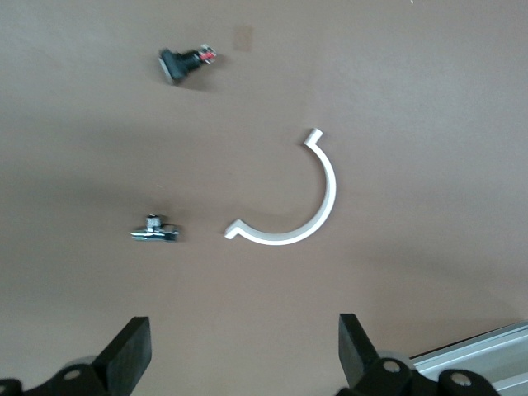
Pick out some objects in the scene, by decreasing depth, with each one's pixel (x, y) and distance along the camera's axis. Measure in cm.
- white curved plastic part: [238, 228]; 45.5 cm
- silver metal clip: [155, 230]; 45.0 cm
- black cylindrical connector: [176, 66]; 36.5 cm

